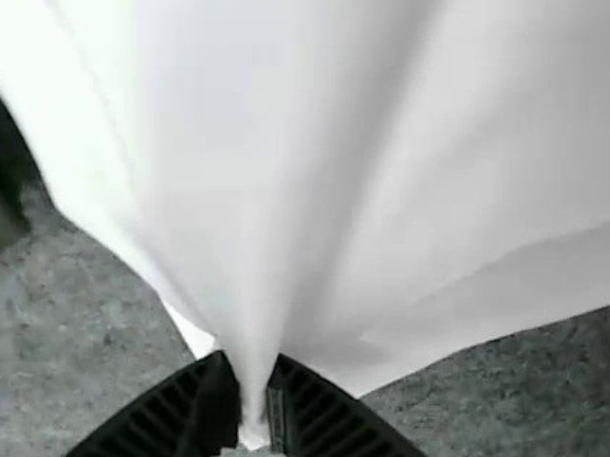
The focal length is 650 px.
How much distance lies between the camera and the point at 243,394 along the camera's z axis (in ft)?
0.42

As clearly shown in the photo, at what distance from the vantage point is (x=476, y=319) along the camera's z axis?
143 mm

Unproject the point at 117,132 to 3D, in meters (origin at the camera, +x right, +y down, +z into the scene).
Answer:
(-0.033, -0.017, 0.113)

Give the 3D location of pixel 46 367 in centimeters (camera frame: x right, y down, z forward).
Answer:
(-5.9, 3.2, 14.7)

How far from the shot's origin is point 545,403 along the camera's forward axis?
0.16 meters

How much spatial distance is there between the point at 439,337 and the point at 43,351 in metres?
0.09

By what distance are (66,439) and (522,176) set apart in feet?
0.41

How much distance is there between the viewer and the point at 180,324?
5.48 inches

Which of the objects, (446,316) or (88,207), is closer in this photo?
(88,207)

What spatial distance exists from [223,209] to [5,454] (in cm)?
9.6

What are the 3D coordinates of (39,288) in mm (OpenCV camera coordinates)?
(-55, 12, 134)

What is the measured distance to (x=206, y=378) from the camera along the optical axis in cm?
11.6

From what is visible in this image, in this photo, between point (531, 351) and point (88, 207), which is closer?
point (88, 207)

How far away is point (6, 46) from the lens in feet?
0.34

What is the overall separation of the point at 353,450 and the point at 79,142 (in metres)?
0.07

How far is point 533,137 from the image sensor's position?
0.12 m

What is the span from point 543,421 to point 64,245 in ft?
0.41

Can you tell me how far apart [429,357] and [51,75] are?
0.320 ft

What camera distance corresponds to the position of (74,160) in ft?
0.38

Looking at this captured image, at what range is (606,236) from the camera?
0.445ft
